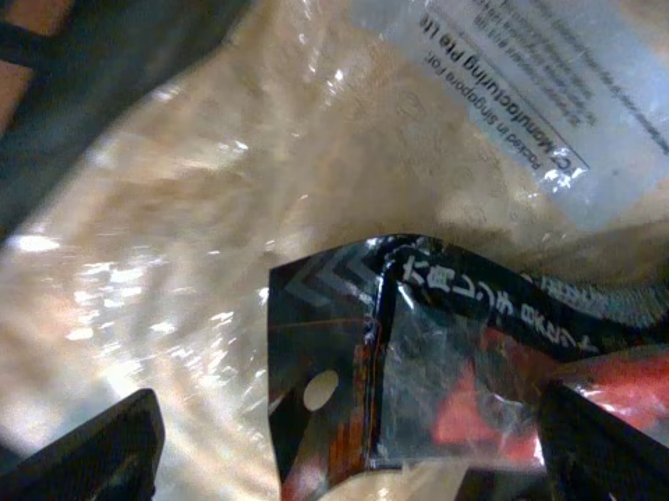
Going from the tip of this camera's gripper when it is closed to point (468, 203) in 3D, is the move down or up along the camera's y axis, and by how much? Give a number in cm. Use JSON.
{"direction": "up", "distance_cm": 4.7}

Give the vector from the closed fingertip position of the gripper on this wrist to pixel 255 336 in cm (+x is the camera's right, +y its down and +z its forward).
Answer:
(-2.9, -0.6, 5.4)

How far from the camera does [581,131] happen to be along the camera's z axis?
11.6cm

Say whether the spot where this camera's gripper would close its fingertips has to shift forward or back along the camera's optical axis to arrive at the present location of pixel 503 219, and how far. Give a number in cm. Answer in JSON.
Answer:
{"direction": "forward", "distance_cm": 3.0}

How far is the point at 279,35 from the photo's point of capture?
12.7 centimetres

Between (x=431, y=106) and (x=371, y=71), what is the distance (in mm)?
19

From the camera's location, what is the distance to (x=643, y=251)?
0.391ft

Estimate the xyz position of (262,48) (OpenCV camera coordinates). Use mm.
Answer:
(-20, -57, 128)

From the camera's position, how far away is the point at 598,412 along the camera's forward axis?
7.6 centimetres

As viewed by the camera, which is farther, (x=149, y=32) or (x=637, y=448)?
(x=149, y=32)

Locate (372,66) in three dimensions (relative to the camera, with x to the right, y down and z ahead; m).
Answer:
(0.011, -0.051, 0.123)

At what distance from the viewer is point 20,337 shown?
0.16 metres

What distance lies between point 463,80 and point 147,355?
13.3 centimetres

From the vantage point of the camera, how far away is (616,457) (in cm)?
6.6

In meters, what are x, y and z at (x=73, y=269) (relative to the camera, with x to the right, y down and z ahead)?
(-0.086, 0.006, 0.153)

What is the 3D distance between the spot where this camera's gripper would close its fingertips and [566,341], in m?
0.06

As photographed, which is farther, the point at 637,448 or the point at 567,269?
the point at 567,269

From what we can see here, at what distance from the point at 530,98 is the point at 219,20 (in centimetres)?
8.8

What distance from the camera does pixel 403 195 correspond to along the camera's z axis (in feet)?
0.42

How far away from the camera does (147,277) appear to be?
152mm

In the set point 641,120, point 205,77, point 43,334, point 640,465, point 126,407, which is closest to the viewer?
point 640,465

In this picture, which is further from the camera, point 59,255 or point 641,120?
point 59,255

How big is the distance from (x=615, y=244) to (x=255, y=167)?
105 millimetres

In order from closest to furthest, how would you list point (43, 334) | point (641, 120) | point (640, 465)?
point (640, 465) < point (641, 120) < point (43, 334)

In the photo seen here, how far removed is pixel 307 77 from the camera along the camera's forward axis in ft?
0.42

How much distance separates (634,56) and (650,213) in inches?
1.61

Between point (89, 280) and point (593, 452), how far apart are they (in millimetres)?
151
